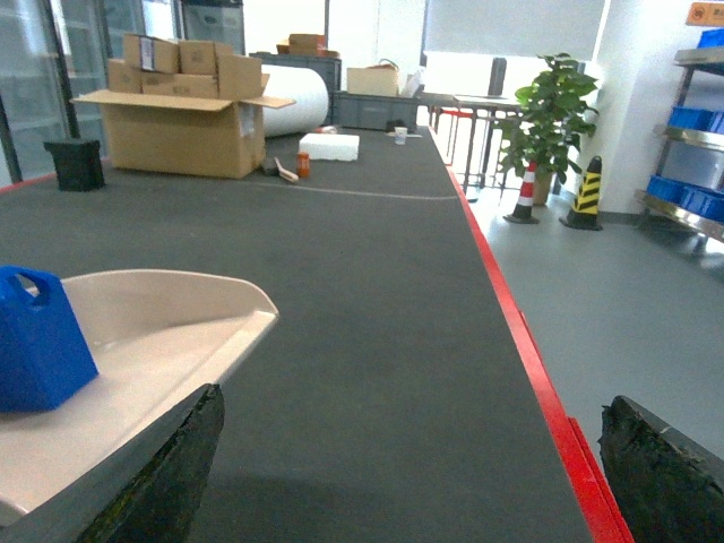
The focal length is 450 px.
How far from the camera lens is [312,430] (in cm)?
48.9

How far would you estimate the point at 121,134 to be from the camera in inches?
57.86

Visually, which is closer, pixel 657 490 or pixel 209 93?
pixel 657 490

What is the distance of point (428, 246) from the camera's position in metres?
1.039

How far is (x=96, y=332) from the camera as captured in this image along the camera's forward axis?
36.8cm

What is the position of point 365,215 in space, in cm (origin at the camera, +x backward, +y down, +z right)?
(-121.7, -17.5, -1.1)

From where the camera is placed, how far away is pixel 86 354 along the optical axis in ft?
1.059

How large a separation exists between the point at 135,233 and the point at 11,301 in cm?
80.1

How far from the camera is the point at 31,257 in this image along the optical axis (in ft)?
2.830

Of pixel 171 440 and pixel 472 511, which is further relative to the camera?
pixel 472 511

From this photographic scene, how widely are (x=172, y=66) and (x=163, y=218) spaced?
24.31 inches

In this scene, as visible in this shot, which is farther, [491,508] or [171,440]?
[491,508]

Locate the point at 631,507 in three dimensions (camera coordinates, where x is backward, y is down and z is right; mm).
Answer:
(-88, 45, 51)

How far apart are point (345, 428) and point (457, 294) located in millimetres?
410

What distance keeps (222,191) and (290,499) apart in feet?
3.692

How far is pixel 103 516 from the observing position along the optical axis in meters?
0.062

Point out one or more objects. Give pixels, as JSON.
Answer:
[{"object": "white roll", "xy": [300, 104]}]

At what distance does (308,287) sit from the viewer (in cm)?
82.1
